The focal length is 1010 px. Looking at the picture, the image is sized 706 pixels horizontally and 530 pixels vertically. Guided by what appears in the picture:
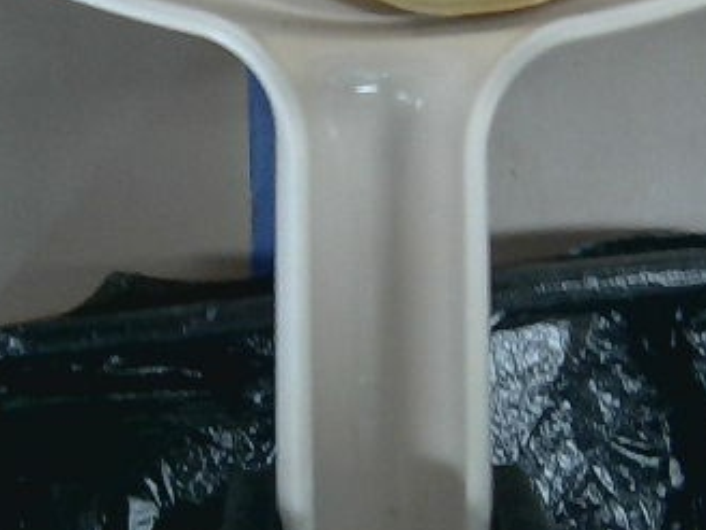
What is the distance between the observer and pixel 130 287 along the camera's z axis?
36.1cm

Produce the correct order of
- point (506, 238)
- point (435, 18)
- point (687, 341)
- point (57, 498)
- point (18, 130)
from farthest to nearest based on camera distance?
point (506, 238) → point (18, 130) → point (687, 341) → point (57, 498) → point (435, 18)

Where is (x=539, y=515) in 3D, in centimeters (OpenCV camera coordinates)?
(2.4, 3.2, 13.0)

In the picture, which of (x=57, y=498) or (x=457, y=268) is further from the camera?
(x=57, y=498)

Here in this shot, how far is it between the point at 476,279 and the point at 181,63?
0.821 feet

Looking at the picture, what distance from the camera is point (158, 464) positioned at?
31.0 centimetres

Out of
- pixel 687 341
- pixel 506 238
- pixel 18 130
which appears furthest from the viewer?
pixel 506 238

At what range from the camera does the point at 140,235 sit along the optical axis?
365 millimetres

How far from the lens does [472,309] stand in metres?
0.14

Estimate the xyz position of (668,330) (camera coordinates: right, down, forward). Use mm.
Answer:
(101, 21, 327)

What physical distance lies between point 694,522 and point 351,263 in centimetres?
24.2

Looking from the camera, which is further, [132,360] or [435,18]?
[132,360]

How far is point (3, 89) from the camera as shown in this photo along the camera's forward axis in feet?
1.17

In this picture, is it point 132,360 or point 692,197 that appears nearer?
point 132,360

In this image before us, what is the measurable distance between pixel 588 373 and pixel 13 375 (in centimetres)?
18.1

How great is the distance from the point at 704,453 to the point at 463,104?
23.3 centimetres

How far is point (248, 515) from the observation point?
0.13 meters

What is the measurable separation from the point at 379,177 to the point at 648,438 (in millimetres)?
221

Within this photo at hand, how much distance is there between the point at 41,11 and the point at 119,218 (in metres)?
0.08

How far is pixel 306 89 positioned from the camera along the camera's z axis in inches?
5.45

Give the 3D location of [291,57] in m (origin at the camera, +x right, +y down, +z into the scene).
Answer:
(-0.008, -0.028, 0.138)

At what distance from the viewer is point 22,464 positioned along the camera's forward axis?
307 mm

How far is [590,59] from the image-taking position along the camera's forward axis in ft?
1.26
